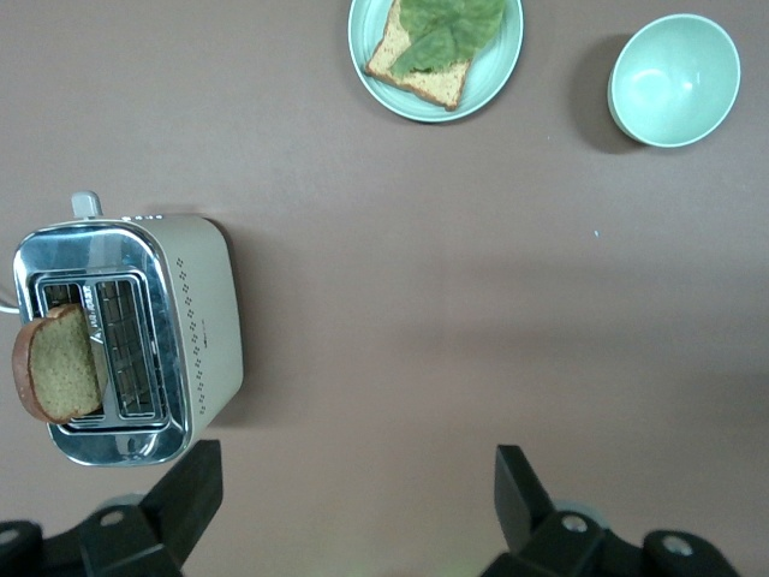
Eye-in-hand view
1. quick check: the toaster @ (132, 339) left or right of the tool tip
left
2. How far away along the pointing direction is the toaster @ (132, 339) from the gripper fingertips? A rough figure will do.
31 cm
